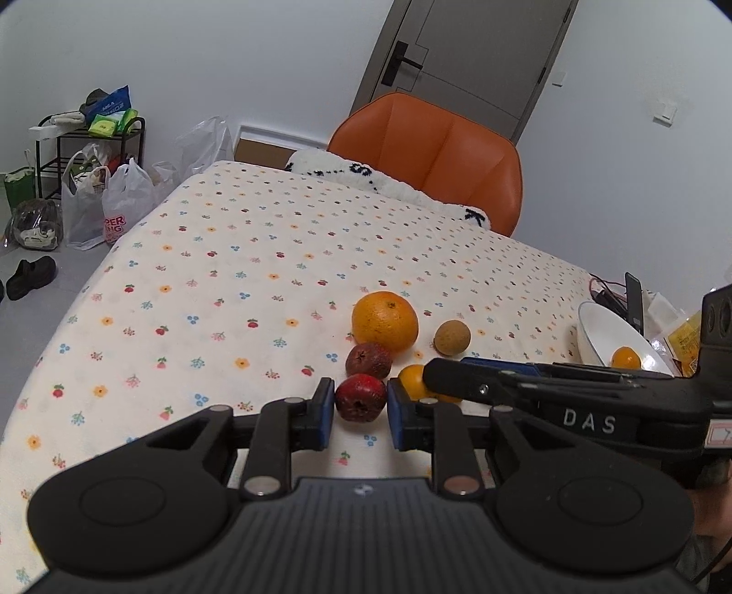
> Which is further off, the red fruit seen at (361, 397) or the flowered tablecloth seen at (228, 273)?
the flowered tablecloth
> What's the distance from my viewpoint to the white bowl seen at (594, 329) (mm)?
336 millimeters
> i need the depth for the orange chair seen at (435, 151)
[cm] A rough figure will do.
77 centimeters
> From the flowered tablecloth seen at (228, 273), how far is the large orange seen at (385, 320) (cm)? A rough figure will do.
12 centimeters
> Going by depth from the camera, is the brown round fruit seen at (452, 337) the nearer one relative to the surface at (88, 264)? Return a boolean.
true
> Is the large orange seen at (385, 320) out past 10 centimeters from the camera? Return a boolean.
true
